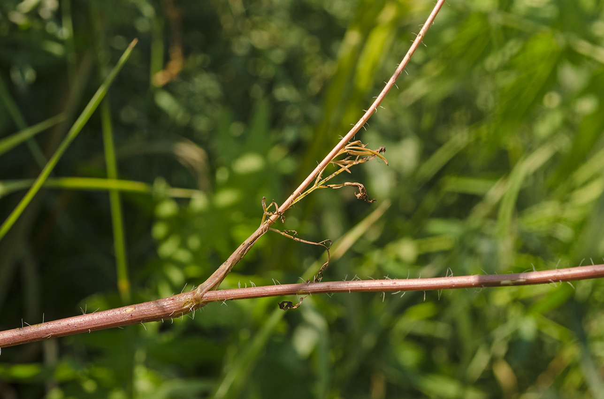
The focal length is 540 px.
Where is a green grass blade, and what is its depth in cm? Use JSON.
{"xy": [115, 205], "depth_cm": 17.2}
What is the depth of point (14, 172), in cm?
21.9
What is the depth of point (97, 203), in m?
0.237
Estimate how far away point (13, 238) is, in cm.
19.6
